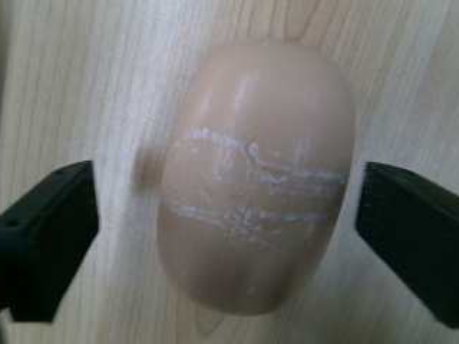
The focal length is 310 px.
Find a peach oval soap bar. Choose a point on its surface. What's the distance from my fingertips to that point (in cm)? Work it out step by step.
Where the fingertips would meet: pixel (223, 189), depth ≈ 11.2 cm
Peach oval soap bar: pixel (258, 158), depth ≈ 7.8 cm
Ahead = object depth − fingertip depth = 7.8 − 11.2 = -3.4 cm
Right of the fingertips ≈ 0.6 cm
Down from the fingertips ≈ -1.0 cm
Total distance = √(ahead² + right² + down²) = √((-3.4)² + 0.6² + (-1.0)²) = 3.6 cm
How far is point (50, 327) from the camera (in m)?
0.137
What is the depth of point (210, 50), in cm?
11.4
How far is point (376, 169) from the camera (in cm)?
8.4
